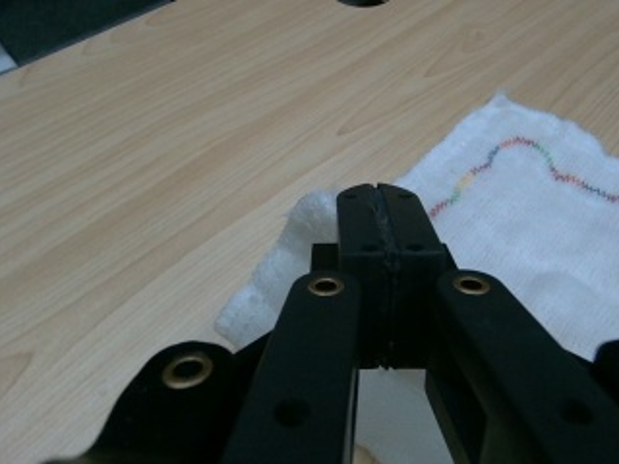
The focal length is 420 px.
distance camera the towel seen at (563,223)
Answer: 193mm
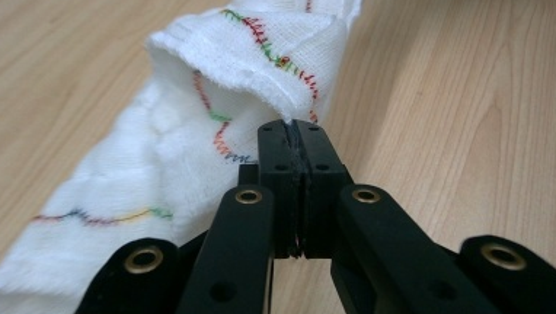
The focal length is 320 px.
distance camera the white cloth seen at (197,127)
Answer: 156mm
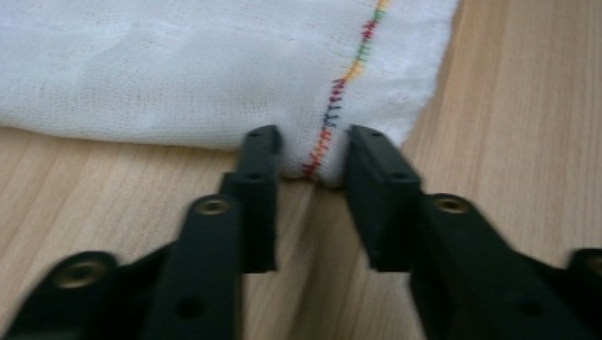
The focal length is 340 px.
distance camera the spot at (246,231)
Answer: 76mm
